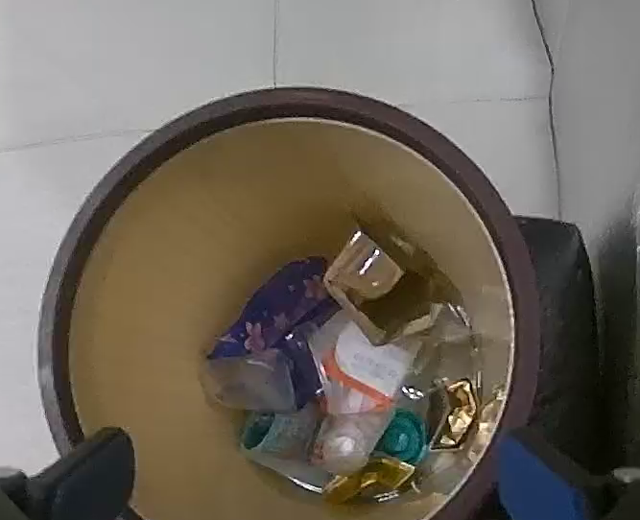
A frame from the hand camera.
Determine whether the purple wrapper at x=272, y=319 or the spot at pixel x=498, y=52 is closer to the camera.
1) the spot at pixel x=498, y=52
2) the purple wrapper at x=272, y=319
2) the purple wrapper at x=272, y=319
The spot at pixel x=130, y=125 or the crumpled brown paper bag at x=385, y=279: which one is nearer the camera?
1) the crumpled brown paper bag at x=385, y=279
2) the spot at pixel x=130, y=125
1) the crumpled brown paper bag at x=385, y=279
How far would I have to move to get from the purple wrapper at x=272, y=319 to the crumpled brown paper bag at x=385, y=279 in a straight line?
1) 425 millimetres
2) 891 millimetres
3) 97 millimetres
4) 203 millimetres
3) 97 millimetres
Does the white packet at x=364, y=366 lie farther from the camera than the spot at pixel x=1, y=115?
1) No
2) Yes
1) No
what's the real distance the spot at pixel x=555, y=386 to the white packet at x=364, y=366
1) 85 millimetres
2) 176 millimetres
3) 41 millimetres
2) 176 millimetres
What's the depth to the spot at pixel x=555, y=386?
1) 548 millimetres
2) 344 millimetres
1) 548 millimetres
Which of these two is further from the camera: the spot at pixel x=536, y=197, the spot at pixel x=60, y=216?
1) the spot at pixel x=536, y=197
2) the spot at pixel x=60, y=216
2) the spot at pixel x=60, y=216
Depth of the spot at pixel x=421, y=228 from the viewer?
1) 435 millimetres
2) 144 millimetres
3) 83 millimetres
4) 251 millimetres
1) 435 millimetres
